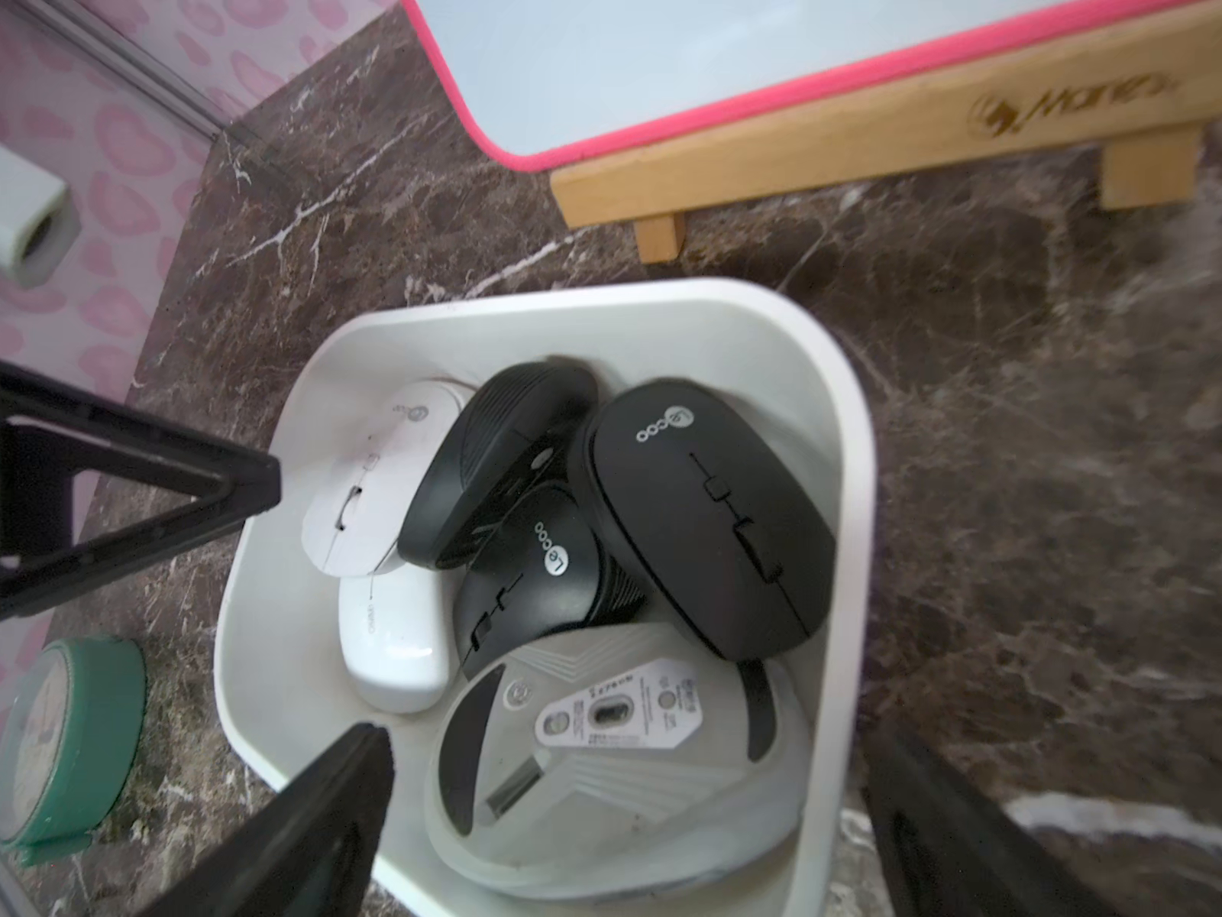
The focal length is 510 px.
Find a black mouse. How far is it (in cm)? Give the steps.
Location: (698, 507)
Edge pixels: (599, 408), (817, 627)
Apparent span = sqrt((817 - 599)^2 + (627 - 408)^2) = 309 px
Real span ≈ 8.7 cm
Distance from the camera = focal length * real span / apparent span = 510 * 8.7 / 309 = 14.4 cm
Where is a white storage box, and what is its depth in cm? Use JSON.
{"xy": [719, 332], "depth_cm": 14.6}
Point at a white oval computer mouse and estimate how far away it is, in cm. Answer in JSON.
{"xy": [362, 501], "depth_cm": 20.9}
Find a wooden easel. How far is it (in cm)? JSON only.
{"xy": [1131, 84], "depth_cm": 11.1}
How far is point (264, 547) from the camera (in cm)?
22.2
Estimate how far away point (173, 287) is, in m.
0.562
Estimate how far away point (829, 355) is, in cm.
11.6
